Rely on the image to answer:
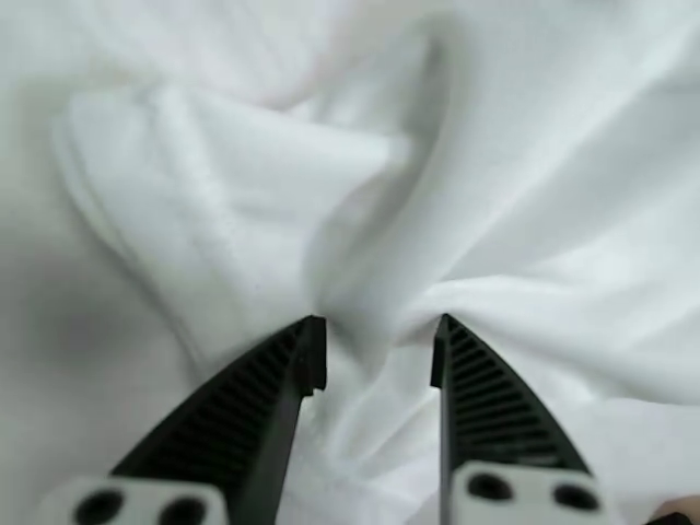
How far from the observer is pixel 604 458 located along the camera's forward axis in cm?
18.4

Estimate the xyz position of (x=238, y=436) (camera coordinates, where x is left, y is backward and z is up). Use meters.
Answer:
(0.018, -0.090, -0.032)

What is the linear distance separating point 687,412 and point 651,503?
0.06 meters

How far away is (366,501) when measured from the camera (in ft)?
0.56

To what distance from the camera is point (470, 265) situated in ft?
0.45

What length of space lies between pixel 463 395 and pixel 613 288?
82mm

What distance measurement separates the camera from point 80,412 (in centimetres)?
13.3

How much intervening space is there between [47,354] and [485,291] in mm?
117

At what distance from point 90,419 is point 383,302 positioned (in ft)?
0.28

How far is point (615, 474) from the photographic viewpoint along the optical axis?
19.1cm

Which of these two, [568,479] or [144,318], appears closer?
[568,479]

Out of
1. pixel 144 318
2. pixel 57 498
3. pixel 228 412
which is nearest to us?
pixel 57 498

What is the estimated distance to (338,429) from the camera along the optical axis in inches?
6.07

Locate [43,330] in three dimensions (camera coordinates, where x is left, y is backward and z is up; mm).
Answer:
(73, -124, -18)

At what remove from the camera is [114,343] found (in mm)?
130

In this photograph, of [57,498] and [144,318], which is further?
[144,318]

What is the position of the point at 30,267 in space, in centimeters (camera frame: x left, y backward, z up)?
(7.2, -11.7, -0.3)

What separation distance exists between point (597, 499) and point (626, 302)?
0.326ft

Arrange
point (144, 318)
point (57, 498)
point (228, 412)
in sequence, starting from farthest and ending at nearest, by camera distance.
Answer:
point (144, 318)
point (228, 412)
point (57, 498)

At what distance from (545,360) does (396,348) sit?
51 millimetres

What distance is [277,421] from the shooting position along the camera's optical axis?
0.10 metres

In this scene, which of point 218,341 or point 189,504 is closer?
point 189,504

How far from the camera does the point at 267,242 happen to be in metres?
0.13
